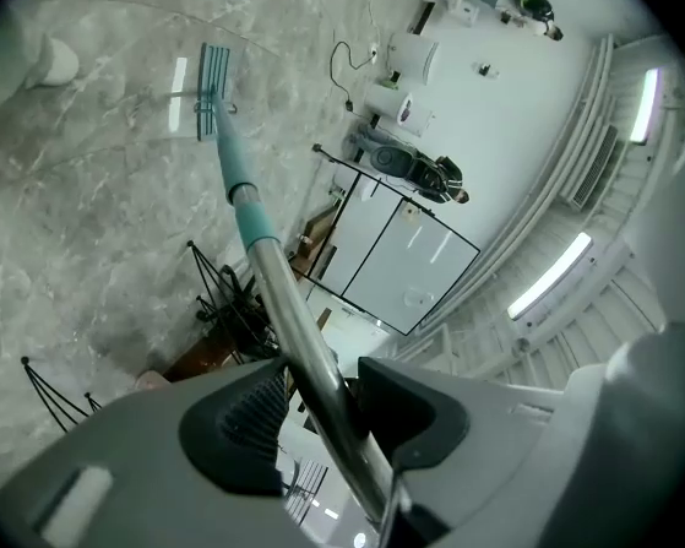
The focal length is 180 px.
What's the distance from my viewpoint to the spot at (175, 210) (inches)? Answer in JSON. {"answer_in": 21.6}
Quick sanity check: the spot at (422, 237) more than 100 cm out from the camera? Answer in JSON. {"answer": true}
